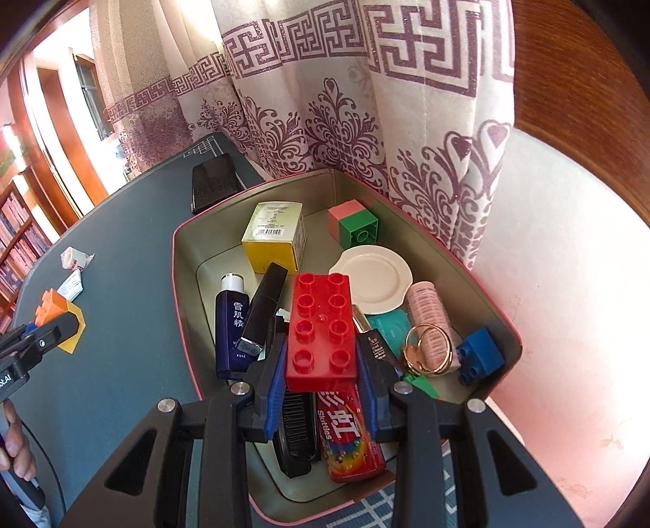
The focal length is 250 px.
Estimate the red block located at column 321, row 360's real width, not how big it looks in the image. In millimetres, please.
Around 30 millimetres
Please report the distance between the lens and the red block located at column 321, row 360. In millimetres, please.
Around 102 millimetres
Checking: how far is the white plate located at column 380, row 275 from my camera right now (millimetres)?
Around 197 millimetres
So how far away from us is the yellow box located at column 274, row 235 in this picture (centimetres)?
Around 19.8 centimetres
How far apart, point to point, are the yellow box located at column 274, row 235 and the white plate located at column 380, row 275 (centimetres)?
Around 9.1 centimetres
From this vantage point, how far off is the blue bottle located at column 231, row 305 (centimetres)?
Around 18.3 centimetres
